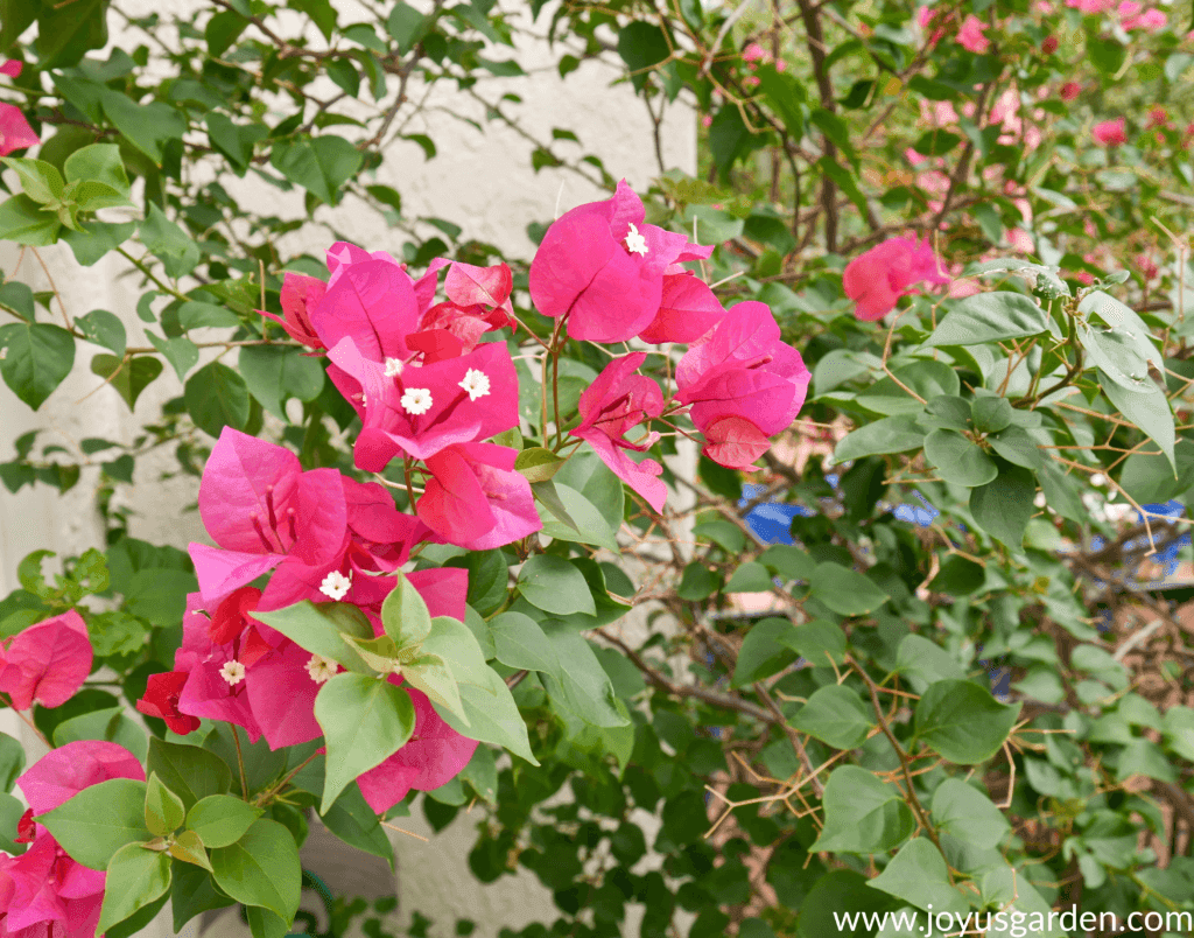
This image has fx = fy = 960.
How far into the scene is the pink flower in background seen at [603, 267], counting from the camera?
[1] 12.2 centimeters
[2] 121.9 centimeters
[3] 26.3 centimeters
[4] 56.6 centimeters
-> 3
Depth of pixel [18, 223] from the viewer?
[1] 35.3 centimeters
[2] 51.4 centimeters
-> 1
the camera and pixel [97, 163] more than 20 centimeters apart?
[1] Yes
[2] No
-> 1
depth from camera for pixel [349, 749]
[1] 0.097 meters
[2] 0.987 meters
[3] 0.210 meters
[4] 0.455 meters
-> 3
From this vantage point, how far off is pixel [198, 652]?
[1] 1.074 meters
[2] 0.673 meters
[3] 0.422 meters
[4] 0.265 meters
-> 4
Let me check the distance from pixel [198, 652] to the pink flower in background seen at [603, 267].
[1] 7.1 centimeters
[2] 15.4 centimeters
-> 2
